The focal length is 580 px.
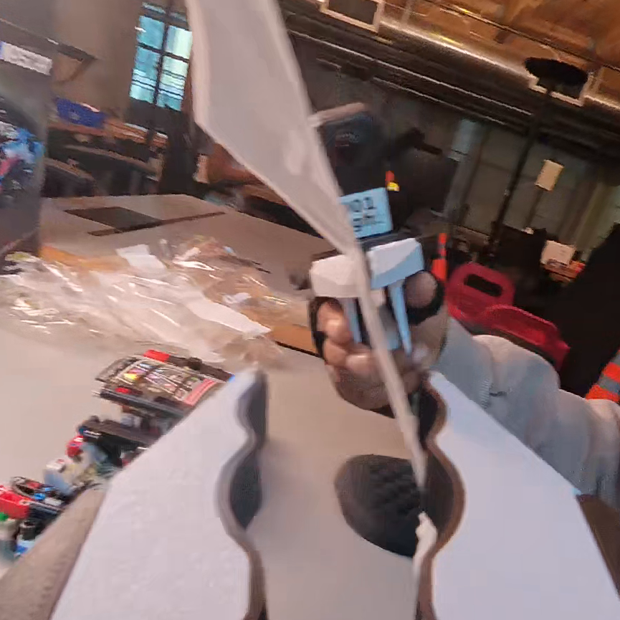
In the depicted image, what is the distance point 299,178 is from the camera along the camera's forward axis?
0.150m

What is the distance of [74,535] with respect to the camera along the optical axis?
0.082 m

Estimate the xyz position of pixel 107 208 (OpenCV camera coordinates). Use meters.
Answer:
(-0.398, -0.184, 1.249)

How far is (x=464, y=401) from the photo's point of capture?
11.6 cm

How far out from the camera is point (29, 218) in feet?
2.479

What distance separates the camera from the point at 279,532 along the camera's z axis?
0.373 meters

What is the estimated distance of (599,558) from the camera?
7.4 centimetres

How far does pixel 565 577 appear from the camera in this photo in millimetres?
71

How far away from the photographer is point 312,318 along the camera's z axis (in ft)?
1.139

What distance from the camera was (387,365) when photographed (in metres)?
0.202
